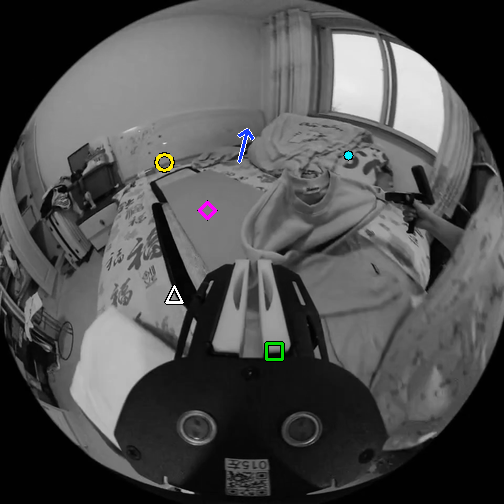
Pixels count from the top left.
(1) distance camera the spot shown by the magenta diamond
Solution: About 64.8cm.
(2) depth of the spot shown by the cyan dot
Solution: The camera is 72.2cm from the spot shown by the cyan dot.
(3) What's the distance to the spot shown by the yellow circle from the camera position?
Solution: Roughly 131.9cm.
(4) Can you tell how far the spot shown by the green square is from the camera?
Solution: The spot shown by the green square sits about 5.9cm away.
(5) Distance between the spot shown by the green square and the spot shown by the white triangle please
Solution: Somewhere around 38.0cm.
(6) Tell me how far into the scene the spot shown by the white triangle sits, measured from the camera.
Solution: It's about 36.1cm away.
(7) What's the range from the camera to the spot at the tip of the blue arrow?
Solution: Depth: 161.5cm.
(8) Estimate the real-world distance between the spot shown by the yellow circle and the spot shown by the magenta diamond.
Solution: It's about 137.9cm.
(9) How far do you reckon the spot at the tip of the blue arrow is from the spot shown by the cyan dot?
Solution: Roughly 158.0cm.
